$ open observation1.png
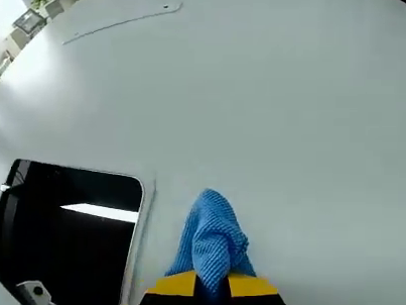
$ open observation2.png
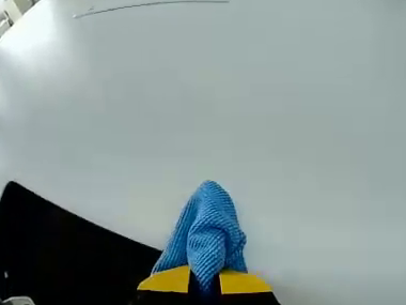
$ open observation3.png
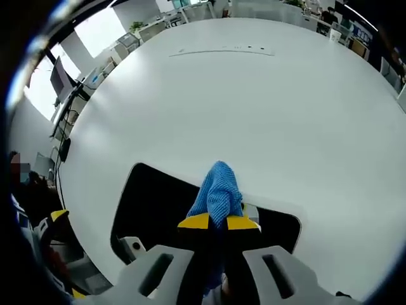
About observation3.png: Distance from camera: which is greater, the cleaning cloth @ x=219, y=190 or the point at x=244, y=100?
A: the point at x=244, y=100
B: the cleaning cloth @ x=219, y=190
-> A
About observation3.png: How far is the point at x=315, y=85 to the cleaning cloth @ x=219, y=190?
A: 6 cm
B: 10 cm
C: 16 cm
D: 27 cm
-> D
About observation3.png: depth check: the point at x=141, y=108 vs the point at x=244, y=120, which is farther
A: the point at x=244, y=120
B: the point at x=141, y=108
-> B
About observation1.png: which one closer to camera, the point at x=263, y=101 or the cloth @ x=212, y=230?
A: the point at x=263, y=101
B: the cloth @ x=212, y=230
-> B
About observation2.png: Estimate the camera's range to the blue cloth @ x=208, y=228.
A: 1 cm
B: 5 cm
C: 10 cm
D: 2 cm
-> C
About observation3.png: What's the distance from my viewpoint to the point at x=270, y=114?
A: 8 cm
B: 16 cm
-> B
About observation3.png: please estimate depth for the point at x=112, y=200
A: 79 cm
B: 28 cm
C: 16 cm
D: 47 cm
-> C
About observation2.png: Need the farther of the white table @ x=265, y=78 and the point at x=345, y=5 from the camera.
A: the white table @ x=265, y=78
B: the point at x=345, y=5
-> B
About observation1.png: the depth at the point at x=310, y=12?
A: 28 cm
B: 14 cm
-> A
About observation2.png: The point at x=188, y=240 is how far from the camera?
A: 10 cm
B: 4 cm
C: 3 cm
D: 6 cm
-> A
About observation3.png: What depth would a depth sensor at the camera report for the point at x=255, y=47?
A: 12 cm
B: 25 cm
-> B
